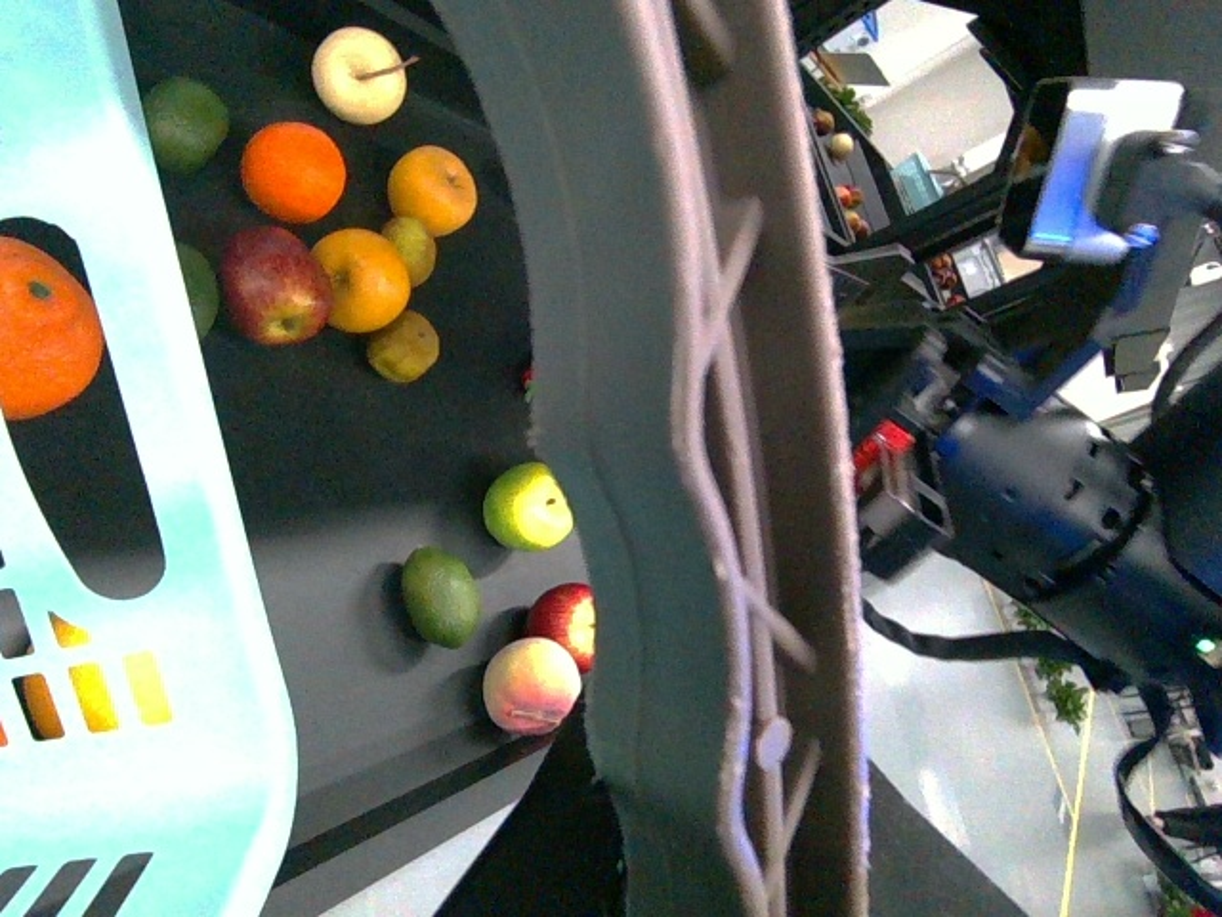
[request] The orange fruit located at 294,172 width? No need to be exact.
[reply] 0.08 m
[request] What is the distance between the orange fruit located at 294,172 and the teal basket located at 155,810, measured point to point? No need to be exact.
[reply] 0.50 m
[request] Okay, the orange fruit located at 294,172 versus the teal basket located at 155,810: which one's closer to the camera?
[reply] The teal basket
